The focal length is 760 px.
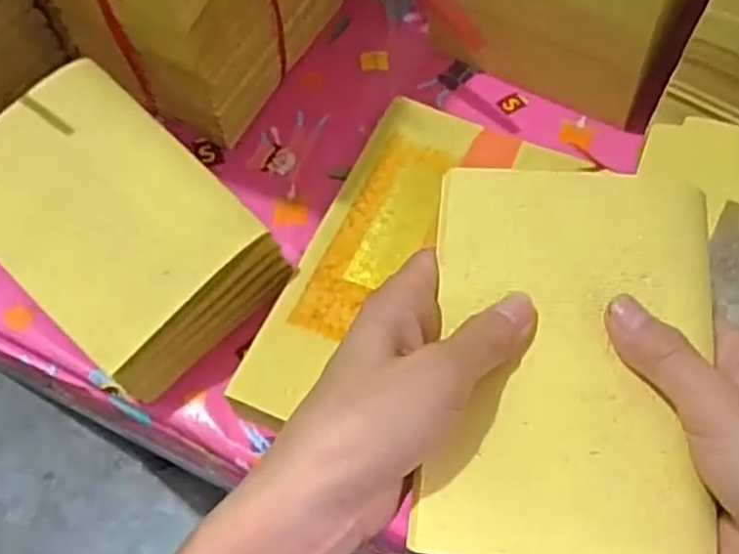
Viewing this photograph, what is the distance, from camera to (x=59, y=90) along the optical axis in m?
0.462

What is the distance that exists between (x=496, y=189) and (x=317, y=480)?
0.148 m

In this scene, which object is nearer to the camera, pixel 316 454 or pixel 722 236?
pixel 316 454

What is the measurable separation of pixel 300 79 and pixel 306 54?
0.94 inches

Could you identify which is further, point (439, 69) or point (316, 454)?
point (439, 69)

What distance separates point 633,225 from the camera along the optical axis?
30.7cm

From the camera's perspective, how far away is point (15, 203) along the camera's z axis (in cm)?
44.3

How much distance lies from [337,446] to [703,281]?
167 millimetres

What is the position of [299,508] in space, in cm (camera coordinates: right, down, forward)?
(-2.2, 7.4, 23.9)

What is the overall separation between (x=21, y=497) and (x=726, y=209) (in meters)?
1.141

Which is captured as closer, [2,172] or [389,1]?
[2,172]

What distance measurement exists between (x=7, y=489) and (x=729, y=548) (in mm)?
1183

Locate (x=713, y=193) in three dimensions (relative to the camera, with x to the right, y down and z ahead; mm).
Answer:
(181, -44, 390)

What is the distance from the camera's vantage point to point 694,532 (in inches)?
10.14

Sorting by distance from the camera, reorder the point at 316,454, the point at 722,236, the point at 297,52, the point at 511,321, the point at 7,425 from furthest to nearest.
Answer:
the point at 7,425 → the point at 297,52 → the point at 722,236 → the point at 511,321 → the point at 316,454

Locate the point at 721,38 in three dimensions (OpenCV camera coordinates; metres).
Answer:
(0.205, -0.138, 0.435)

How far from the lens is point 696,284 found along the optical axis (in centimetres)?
30.0

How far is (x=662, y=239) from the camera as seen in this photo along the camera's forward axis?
305 mm

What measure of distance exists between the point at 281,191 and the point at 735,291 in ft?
0.972

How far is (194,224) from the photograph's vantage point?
1.431 feet

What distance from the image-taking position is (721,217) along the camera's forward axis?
1.264 ft

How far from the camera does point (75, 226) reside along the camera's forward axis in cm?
43.9

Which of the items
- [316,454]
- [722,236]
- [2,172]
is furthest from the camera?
[2,172]
